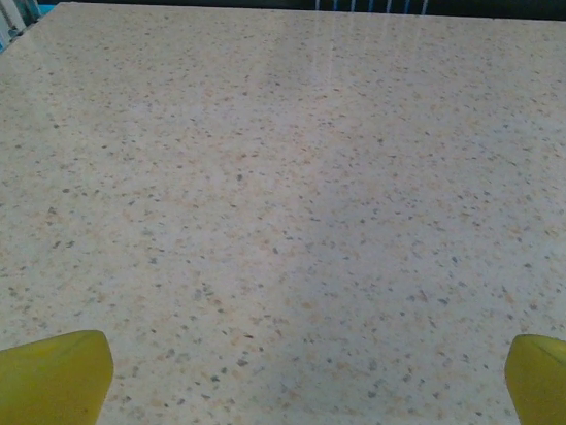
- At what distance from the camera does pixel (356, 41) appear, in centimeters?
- Roughly 35.5 cm from the viewpoint.
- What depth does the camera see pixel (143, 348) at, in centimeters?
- 17.3 cm or so.
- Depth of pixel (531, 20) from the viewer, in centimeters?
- 38.6 cm or so.
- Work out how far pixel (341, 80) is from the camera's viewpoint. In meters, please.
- That's 0.312 m.
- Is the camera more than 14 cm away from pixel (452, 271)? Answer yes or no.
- Yes.
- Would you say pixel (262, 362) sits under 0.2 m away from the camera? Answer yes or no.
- Yes.
